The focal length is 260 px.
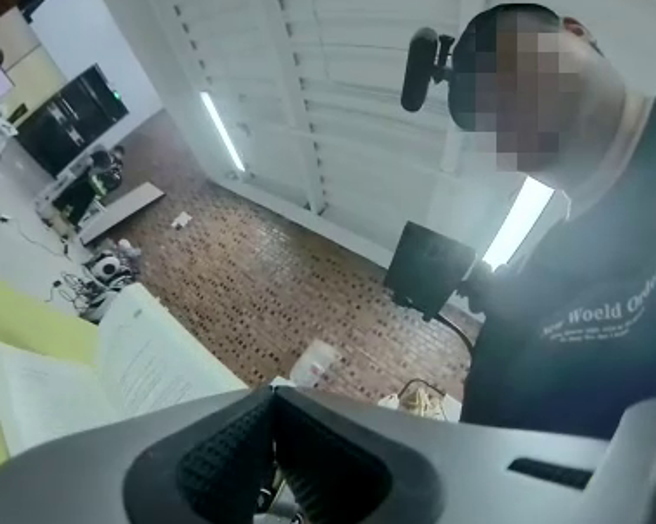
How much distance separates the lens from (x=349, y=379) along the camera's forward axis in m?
2.456

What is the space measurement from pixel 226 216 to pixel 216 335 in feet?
6.219

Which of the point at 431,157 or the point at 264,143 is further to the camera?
the point at 264,143

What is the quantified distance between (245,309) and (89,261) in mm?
2410

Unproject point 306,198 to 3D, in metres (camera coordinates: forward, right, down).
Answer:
(3.740, -0.296, -0.919)

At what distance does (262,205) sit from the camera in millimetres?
3804

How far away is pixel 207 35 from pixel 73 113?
640.8 cm

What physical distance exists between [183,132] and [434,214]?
3.747m

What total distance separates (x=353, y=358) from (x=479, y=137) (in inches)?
85.61

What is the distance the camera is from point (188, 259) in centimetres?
340.4

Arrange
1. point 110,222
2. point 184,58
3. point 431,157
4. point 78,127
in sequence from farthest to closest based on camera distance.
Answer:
point 78,127 → point 110,222 → point 184,58 → point 431,157

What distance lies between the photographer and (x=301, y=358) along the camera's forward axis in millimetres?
2380

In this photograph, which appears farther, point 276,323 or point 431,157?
point 276,323

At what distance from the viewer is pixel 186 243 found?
3.565 metres

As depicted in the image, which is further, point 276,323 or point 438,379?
point 276,323

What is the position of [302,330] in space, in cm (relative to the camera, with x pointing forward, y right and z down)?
(275.4, -25.4, 73.5)

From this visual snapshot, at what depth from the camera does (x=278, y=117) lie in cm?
272.2

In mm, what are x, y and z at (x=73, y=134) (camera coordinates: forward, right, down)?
(4835, -7049, -3763)

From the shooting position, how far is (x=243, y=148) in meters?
3.654

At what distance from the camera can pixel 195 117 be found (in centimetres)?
322.2

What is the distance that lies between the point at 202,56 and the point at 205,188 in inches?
88.63

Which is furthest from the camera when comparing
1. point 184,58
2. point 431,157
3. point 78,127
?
point 78,127

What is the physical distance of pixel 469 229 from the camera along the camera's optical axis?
2457 mm
